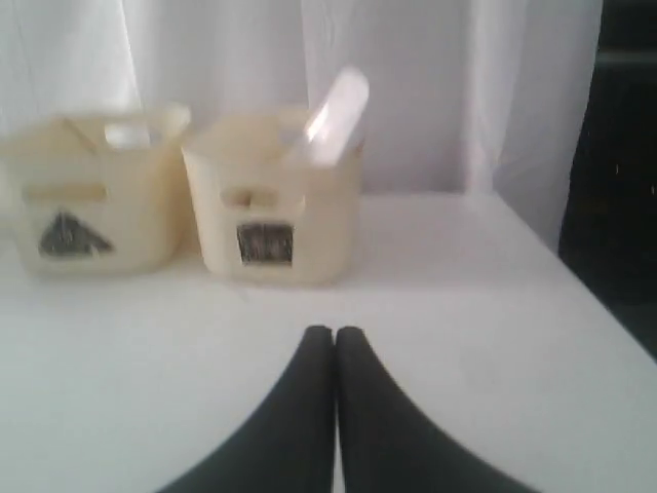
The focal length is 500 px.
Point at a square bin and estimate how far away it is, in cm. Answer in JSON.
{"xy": [275, 220], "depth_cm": 47.0}
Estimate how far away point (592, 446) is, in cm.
34.8
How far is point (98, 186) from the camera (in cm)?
48.8
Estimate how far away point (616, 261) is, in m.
1.14
